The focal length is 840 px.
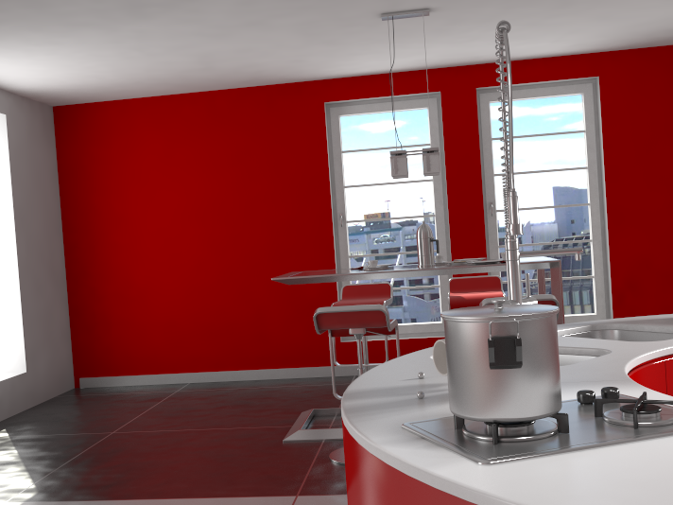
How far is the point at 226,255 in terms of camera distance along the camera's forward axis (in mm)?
7458

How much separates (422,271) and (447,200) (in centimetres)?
236

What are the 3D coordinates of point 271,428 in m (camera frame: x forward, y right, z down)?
(5.46, -0.42, 1.16)

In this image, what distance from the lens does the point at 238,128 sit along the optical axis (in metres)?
7.42

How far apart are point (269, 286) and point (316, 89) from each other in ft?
5.81

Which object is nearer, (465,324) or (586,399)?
(465,324)

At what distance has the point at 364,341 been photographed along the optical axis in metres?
6.19

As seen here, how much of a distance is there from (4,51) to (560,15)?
3.72 m

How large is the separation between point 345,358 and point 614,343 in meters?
5.16

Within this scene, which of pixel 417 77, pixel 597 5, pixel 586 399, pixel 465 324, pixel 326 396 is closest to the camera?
pixel 465 324

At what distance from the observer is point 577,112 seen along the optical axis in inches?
285

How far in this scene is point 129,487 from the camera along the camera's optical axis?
4.30m

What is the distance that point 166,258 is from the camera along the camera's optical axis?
752cm

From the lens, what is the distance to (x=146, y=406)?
653 cm

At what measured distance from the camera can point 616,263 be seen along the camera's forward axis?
7.12 metres

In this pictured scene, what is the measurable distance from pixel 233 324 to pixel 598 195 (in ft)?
11.0

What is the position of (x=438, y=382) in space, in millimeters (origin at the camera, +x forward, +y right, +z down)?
(1886, 227, 291)

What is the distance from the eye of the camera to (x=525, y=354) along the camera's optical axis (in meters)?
1.29

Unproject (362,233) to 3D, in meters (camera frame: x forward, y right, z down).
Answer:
(7.46, 0.23, -0.17)

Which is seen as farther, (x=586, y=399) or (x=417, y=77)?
(x=417, y=77)

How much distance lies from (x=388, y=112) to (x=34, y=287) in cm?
340

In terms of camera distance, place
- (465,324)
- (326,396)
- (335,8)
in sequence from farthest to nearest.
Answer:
(326,396)
(335,8)
(465,324)

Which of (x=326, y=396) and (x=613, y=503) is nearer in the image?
(x=613, y=503)
